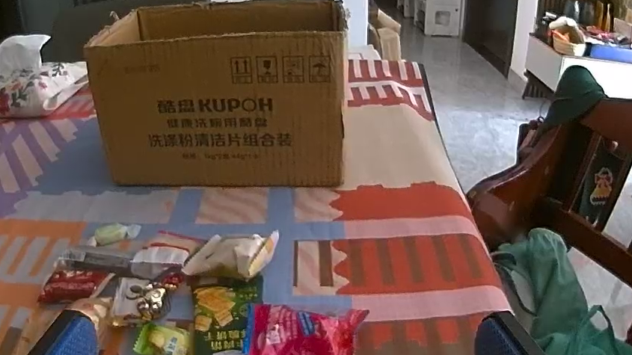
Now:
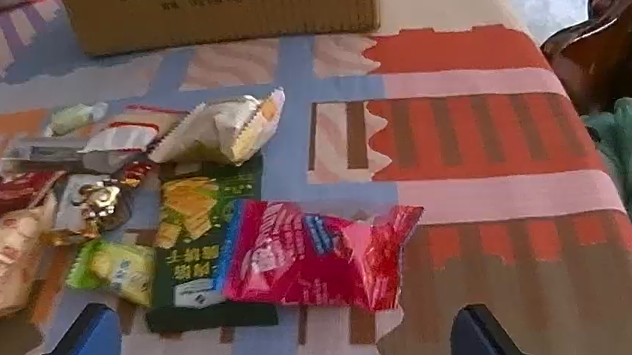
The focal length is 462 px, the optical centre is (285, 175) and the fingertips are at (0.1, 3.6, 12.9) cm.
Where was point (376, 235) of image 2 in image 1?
[340, 325]
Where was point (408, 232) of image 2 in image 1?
[358, 325]
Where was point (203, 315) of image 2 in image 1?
out of view
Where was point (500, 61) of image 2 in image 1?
[429, 211]
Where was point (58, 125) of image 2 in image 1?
[101, 238]
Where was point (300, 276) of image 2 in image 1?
[293, 349]
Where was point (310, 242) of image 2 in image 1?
[301, 328]
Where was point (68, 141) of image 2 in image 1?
[114, 252]
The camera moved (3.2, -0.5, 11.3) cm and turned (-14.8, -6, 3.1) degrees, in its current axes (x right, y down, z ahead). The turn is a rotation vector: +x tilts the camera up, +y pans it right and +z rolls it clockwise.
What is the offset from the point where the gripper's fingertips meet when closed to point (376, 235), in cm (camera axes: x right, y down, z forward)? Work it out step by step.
Match in image 1: (340, 325)
Lens distortion: too large to triangulate
Estimated depth ~ 16.1 cm
Right of the camera = (x - centre x) * depth / focal length = (376 - 285) * 16.1 / 462 = 3.2 cm
Down from the camera = (y - centre y) * depth / focal length = (235 - 175) * 16.1 / 462 = 2.1 cm
From the fingertips = (right, down, depth) - fingertips = (3.2, 2.1, 16.1) - (0.1, 3.6, 12.9) = (3.1, -1.5, 3.2) cm
Between the fingers? no
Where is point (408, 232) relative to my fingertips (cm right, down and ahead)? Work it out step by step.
Match in image 1: (358, 325)
Lens distortion: too large to triangulate
Estimated depth ~ 16.9 cm
Right of the camera = (x - centre x) * depth / focal length = (408 - 285) * 16.9 / 462 = 4.5 cm
Down from the camera = (y - centre y) * depth / focal length = (232 - 175) * 16.9 / 462 = 2.1 cm
From the fingertips = (right, down, depth) - fingertips = (4.5, 2.1, 16.9) - (0.1, 3.6, 12.9) = (4.4, -1.5, 4.0) cm
Between the fingers? no
